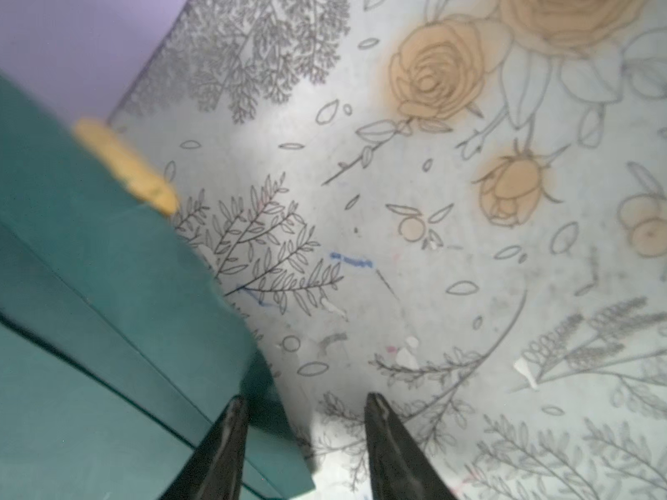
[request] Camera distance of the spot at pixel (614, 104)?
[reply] 85 millimeters
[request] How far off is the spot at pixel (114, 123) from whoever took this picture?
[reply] 96 millimeters
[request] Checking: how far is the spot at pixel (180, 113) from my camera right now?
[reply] 94 millimeters
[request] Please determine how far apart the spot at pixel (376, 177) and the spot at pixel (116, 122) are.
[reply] 96 millimeters
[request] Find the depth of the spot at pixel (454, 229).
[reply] 91 millimeters
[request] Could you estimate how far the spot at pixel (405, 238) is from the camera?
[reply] 92 millimeters
